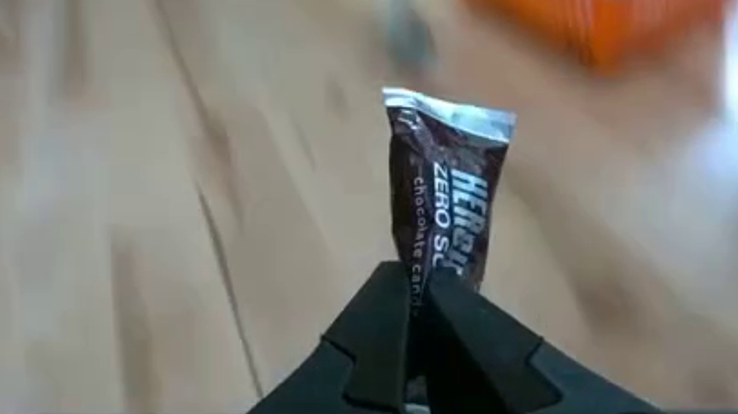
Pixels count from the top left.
Input: From this vantage point, how far off is the dark brown wrapped candy bar at pixel column 448, row 202? (Unit: centimeters)
Output: About 11.1 centimeters.
Input: Compute the norm of the vector from the dark brown wrapped candy bar at pixel column 448, row 202 to the point at column 122, row 384. (Unit: centimeters)
Output: About 16.1 centimeters.
Input: I'd like the distance from the camera to the point at column 573, row 315. (Unit: centimeters)
Output: About 20.5 centimeters.
Input: Depth of the point at column 686, row 138 from the viewer? (Unit: centimeters)
Output: About 25.5 centimeters.
Input: How far does the point at column 415, row 200 lie from the point of view of this shot? (Unit: centimeters)
Output: About 11.0 centimeters.
Input: How far off is the point at column 122, row 384 from whoever took this picture? (Unit: centimeters)
Output: About 21.6 centimeters.
